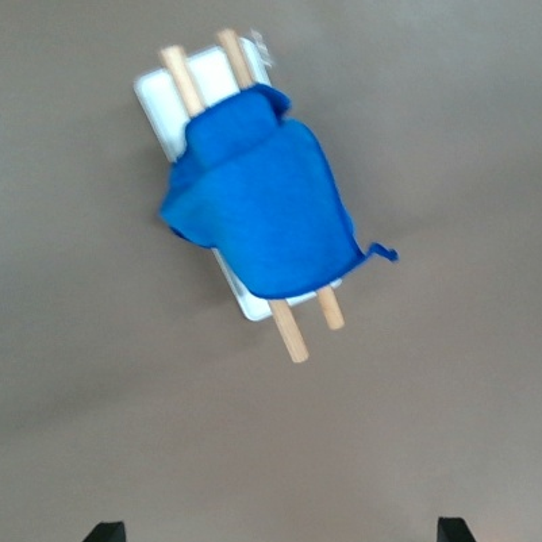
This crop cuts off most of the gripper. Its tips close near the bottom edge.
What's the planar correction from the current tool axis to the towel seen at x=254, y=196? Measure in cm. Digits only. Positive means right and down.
(-3.3, -13.6)

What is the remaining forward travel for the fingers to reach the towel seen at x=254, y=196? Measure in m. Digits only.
0.207

